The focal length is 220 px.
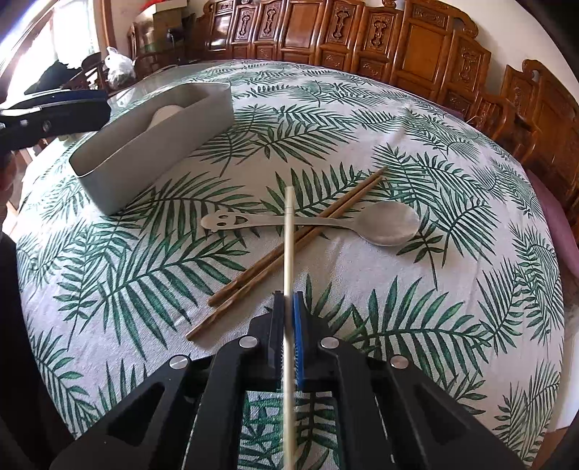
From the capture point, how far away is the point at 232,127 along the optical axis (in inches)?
9.91

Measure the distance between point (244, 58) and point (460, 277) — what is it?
5.597 feet

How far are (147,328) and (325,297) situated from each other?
0.385 ft

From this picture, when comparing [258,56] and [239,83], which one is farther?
[258,56]

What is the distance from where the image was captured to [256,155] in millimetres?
213

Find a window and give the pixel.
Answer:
(32, 47)

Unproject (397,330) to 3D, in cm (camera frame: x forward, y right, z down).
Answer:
(12.0, 6.8, 5.4)

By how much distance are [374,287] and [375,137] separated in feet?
0.68

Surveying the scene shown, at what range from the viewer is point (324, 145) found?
8.95 inches

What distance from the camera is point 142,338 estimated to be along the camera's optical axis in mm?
111

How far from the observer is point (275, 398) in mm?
99

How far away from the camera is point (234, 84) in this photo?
0.38 metres

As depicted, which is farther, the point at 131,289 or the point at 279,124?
the point at 279,124

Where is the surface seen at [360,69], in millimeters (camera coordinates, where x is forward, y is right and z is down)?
(867, 386, -925)

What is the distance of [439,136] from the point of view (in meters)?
0.28

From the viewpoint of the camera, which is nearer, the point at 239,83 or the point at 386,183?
the point at 386,183

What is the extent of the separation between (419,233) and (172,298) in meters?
0.19

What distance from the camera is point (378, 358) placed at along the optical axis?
111 mm
